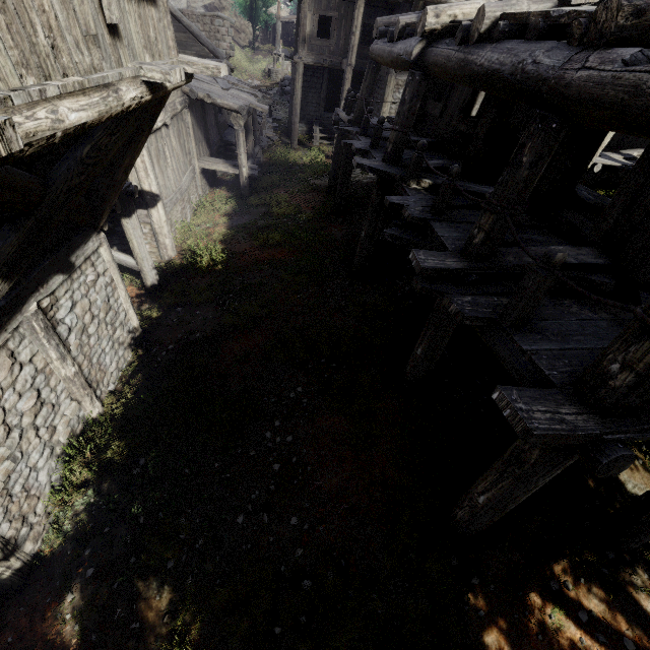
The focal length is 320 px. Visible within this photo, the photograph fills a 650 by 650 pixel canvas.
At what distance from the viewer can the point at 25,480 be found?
15.9 ft

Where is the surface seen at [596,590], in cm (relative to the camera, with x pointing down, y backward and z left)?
(361, -441, -369)

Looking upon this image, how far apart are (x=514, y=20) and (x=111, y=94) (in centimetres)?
505

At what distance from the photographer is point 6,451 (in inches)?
176

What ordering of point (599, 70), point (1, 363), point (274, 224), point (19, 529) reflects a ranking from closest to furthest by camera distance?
point (599, 70) → point (1, 363) → point (19, 529) → point (274, 224)

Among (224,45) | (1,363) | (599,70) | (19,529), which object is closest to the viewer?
(599,70)

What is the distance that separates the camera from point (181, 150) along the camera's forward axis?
511 inches

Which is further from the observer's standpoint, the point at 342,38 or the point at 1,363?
the point at 342,38

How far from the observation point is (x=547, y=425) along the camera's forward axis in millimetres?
2531

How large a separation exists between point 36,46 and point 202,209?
12.5m

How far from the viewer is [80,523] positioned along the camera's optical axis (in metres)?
5.16

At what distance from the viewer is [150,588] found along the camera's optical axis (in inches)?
178

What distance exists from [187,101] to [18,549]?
14.8m

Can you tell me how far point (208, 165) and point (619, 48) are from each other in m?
15.1

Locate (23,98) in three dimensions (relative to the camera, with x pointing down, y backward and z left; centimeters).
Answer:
(-142, -203, 188)

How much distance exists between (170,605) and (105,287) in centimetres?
576

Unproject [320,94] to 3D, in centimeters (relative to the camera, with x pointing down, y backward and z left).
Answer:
(-1507, -2130, 30)

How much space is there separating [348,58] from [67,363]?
18.8 meters

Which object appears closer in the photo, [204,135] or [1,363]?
[1,363]

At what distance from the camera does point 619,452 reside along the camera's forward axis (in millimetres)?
2475

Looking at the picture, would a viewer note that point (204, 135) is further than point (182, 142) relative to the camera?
Yes

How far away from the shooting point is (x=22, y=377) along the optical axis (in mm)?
4797

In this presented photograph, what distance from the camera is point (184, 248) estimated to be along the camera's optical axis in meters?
11.9
